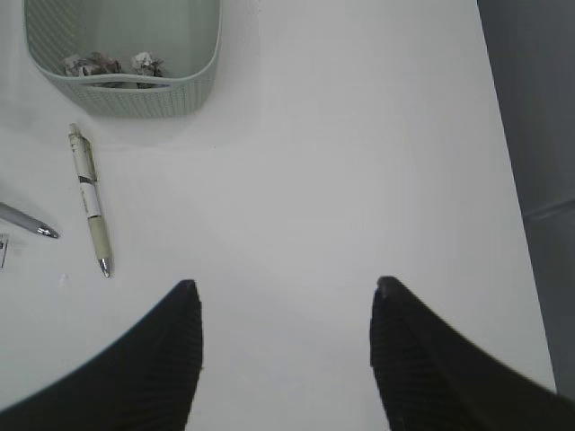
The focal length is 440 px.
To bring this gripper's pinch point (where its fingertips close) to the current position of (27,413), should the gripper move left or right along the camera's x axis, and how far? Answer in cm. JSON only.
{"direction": "left", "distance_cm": 3.6}

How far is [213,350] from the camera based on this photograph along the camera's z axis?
1.280ft

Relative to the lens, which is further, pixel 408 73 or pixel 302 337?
pixel 408 73

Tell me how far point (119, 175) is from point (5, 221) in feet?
0.336

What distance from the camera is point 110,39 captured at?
0.457m

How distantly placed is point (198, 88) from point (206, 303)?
192 millimetres

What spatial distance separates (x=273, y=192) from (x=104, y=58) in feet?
0.669

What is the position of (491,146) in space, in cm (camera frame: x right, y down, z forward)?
(22.2, -5.6, 48.8)

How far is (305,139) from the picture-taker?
459 mm

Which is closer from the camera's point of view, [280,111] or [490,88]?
[280,111]

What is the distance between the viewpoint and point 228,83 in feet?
1.524

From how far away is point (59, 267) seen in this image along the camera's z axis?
39.1 centimetres

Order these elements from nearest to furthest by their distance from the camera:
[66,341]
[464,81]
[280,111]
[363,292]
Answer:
1. [66,341]
2. [363,292]
3. [280,111]
4. [464,81]

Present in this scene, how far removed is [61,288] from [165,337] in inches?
13.73

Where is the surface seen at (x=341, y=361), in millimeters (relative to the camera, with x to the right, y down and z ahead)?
(48, 149, 404)

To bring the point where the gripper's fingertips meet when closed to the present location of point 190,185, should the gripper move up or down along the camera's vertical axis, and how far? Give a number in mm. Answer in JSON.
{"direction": "up", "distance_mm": 38}

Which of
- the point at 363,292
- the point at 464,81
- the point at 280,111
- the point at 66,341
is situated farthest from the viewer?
the point at 464,81

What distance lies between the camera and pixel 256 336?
0.399 metres

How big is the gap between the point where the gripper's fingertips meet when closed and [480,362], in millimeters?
55

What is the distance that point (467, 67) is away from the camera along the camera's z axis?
512mm

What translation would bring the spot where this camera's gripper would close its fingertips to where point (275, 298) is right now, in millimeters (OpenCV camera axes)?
(-12, 68, 289)

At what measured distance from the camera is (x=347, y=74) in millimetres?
487

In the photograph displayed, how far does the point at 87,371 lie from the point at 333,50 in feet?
1.531

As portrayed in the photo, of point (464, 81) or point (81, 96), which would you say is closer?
point (81, 96)

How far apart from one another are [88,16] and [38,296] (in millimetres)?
281

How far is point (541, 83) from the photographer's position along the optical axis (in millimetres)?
564

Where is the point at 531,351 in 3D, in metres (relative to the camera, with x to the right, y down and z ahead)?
(0.235, 0.149, 0.433)
